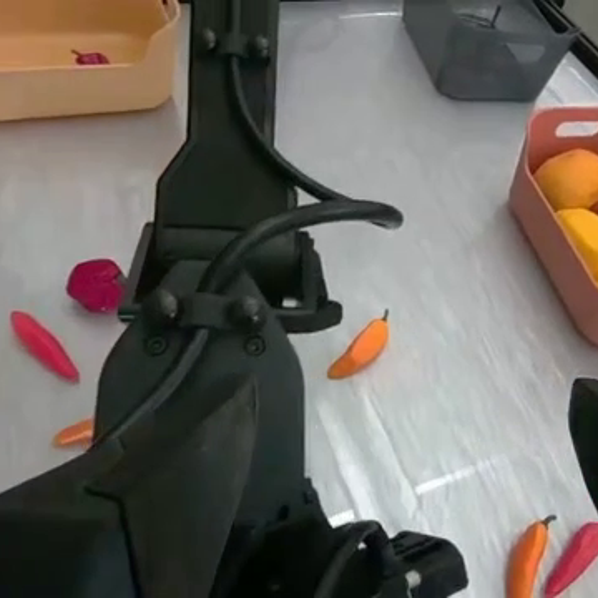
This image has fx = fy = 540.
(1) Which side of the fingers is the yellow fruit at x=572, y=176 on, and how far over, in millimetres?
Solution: Right: 154 mm.
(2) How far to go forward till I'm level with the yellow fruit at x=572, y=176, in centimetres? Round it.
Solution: 36 cm.
